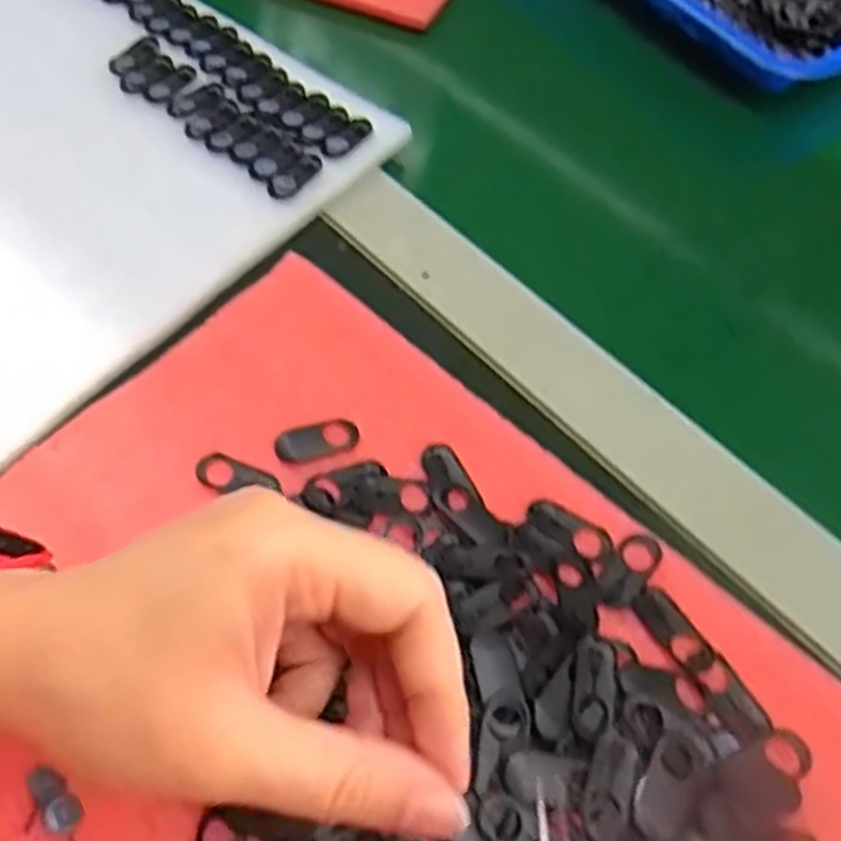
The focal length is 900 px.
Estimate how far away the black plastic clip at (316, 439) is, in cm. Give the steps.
Endpoints: (275, 452), (358, 429)
True span ~ 3.3 cm
Span in pixels = sqrt((358 - 275)**2 + (452 - 429)**2) = 86 px
Distance from the camera = focal length * true span / span in pixels = 900 * 3.3 / 86 = 34.5 cm
